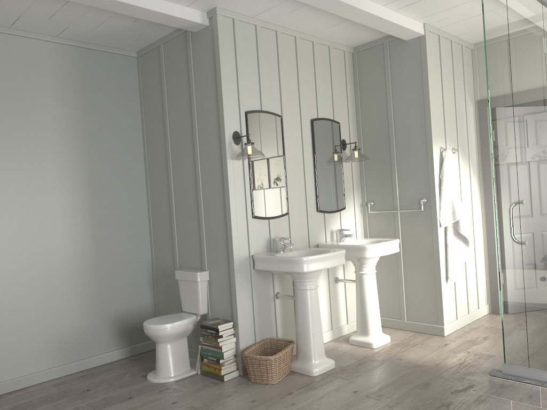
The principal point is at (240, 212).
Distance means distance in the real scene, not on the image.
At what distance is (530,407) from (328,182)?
2.63 meters

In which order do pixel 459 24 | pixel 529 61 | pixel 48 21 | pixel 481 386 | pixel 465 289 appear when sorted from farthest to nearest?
pixel 465 289, pixel 459 24, pixel 48 21, pixel 481 386, pixel 529 61

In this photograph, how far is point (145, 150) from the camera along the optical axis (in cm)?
440

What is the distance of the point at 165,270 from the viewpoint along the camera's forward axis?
169 inches

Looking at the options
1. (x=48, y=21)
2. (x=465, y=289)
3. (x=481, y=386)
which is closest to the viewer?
(x=481, y=386)

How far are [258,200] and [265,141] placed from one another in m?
0.49

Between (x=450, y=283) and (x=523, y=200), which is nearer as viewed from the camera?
(x=523, y=200)

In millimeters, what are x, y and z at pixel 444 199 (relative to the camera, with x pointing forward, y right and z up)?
(4200, 1817, 111)

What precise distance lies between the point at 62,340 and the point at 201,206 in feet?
5.15

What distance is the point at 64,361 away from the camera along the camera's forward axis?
3.85 meters

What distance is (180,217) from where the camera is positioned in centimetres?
405

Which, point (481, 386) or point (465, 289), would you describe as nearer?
point (481, 386)

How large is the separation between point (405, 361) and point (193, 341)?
1.71 metres

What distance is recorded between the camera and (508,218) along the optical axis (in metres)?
2.06

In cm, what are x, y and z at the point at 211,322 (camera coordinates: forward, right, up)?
(359, -22, -83)

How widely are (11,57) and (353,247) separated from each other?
3.11 m

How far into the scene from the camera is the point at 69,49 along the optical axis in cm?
398

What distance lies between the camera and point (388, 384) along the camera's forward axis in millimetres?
3220

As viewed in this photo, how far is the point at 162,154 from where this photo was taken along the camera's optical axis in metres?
4.21

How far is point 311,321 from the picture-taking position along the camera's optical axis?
11.6 ft

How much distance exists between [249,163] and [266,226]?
526 millimetres

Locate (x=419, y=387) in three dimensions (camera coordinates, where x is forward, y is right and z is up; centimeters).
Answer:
(313, 118, -116)

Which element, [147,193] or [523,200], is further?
[147,193]
